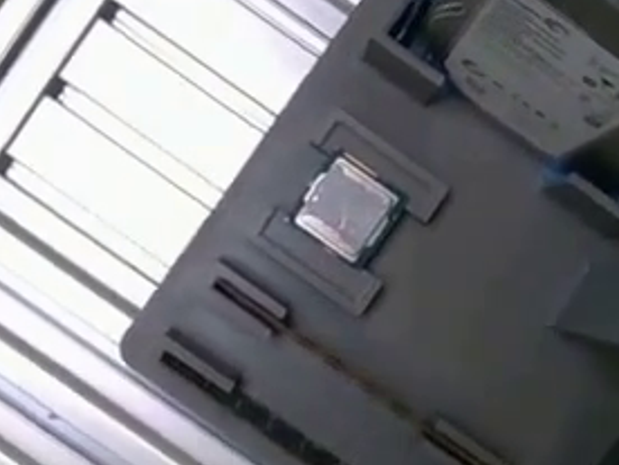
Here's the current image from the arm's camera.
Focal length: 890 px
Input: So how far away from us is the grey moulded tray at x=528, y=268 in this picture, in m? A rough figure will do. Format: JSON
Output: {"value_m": 0.37}
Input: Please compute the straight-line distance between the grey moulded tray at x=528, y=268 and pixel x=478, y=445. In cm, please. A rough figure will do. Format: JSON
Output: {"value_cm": 8}
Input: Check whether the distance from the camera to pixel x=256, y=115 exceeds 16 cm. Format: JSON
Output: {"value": true}
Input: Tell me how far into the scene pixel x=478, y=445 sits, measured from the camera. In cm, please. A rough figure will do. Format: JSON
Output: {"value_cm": 35}
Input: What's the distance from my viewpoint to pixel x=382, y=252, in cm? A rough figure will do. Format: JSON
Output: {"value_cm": 37}
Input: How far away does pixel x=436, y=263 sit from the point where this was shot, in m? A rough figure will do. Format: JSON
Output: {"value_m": 0.37}
